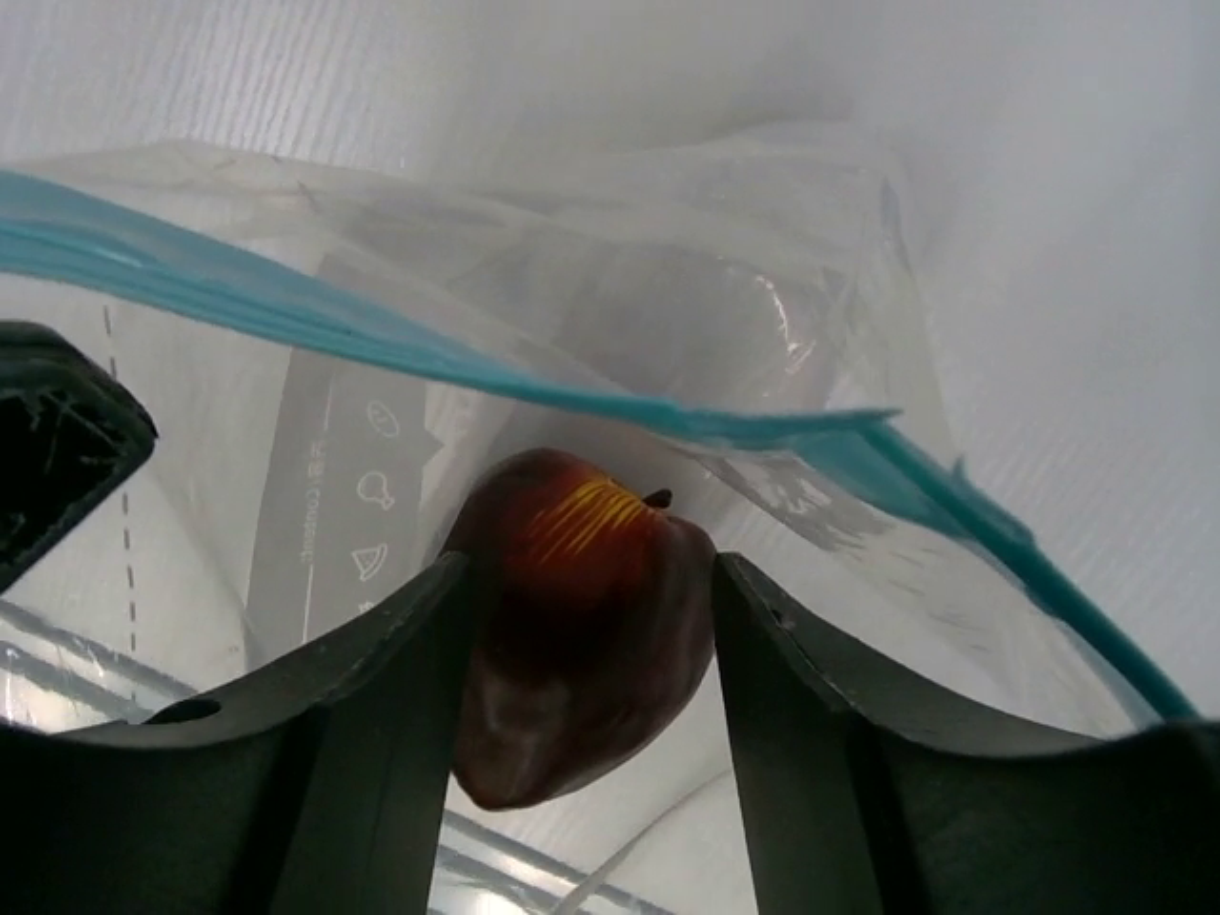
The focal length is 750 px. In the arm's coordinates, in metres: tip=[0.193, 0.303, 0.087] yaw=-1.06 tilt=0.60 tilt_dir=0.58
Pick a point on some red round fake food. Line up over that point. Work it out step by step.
Red round fake food: at (591, 656)
Spot straight below the gripper: (591, 565)
Gap right in the image: about 0.001 m
Gap up in the image: about -0.015 m
Image right, in the arm's axes = (cos(yaw), sin(yaw)) = (cos(-1.06), sin(-1.06)) = (0.489, -0.872)
Image up, in the arm's axes = (-sin(yaw), cos(yaw)) = (0.872, 0.489)
Move = gap right * image right + gap up * image up = 0.001 * (0.489, -0.872) + (-0.015) * (0.872, 0.489) = (-0.013, -0.008) m
New position = tip + move = (0.193, 0.303) + (-0.013, -0.008) = (0.180, 0.295) m
Length of the move = sqrt((-0.013)^2 + (-0.008)^2) = 0.015 m
Lined up to begin with (within 0.02 m)? 0.015 < 0.02, so yes
